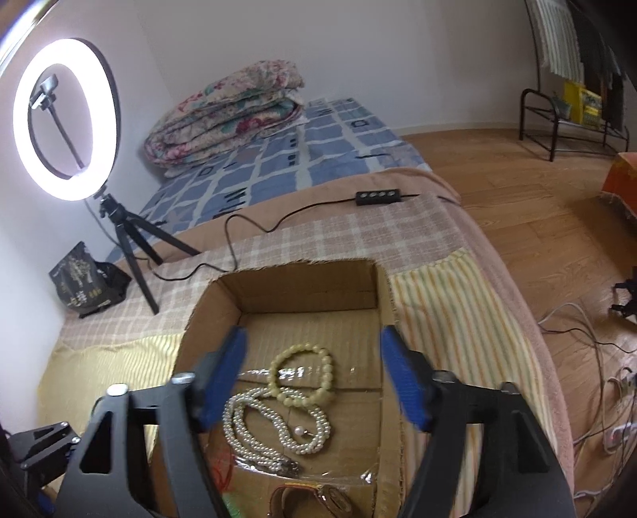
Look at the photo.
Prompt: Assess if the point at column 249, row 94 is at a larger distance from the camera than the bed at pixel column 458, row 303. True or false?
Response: true

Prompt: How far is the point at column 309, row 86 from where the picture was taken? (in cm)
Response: Depth: 111.2 centimetres.

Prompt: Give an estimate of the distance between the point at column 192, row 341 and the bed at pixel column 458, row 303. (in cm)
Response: I'd say 24.8 centimetres.

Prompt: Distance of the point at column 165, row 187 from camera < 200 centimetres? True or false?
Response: true

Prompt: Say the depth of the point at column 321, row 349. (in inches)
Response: 8.1 inches.

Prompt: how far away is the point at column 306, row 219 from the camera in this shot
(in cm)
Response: The depth is 37.1 centimetres.

